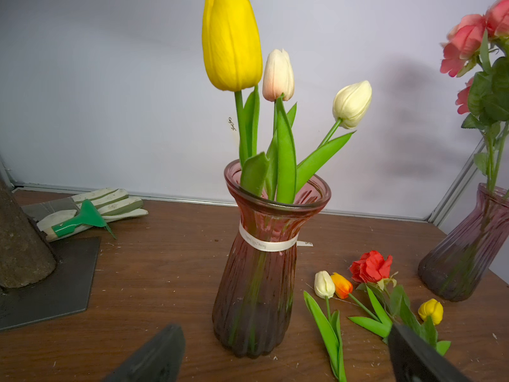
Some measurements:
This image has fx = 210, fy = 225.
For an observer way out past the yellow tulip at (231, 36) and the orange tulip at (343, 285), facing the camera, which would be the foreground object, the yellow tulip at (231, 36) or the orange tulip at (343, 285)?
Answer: The orange tulip.
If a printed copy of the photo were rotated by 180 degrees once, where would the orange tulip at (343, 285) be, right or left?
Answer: Left.
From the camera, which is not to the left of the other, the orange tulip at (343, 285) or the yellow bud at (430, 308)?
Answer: The yellow bud.
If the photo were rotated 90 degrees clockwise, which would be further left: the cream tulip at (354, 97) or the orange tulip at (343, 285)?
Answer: The orange tulip.
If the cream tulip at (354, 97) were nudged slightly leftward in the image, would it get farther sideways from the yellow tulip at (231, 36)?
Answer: No.
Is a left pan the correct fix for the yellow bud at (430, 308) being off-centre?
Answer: No.
